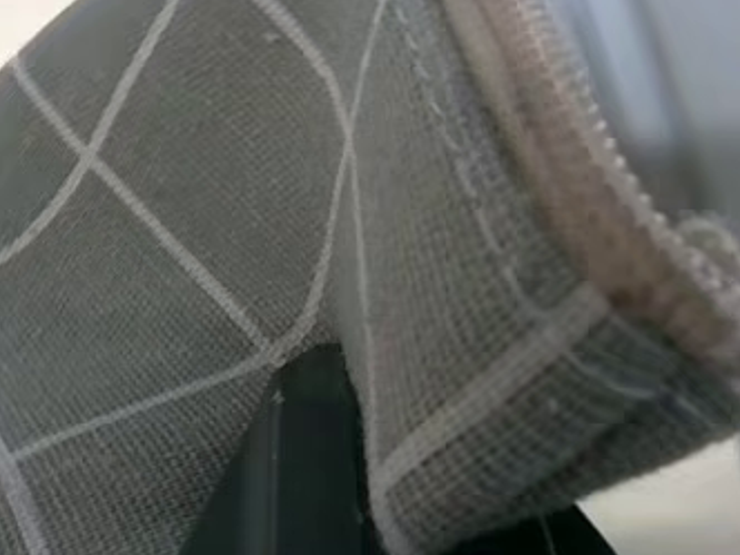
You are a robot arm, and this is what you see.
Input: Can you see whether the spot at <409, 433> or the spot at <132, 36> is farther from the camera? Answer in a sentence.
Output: It would be the spot at <132, 36>.
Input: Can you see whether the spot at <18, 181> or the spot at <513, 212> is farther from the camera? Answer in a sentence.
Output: It would be the spot at <18, 181>.
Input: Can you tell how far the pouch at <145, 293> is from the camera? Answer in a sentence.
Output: Its depth is about 10.6 centimeters.
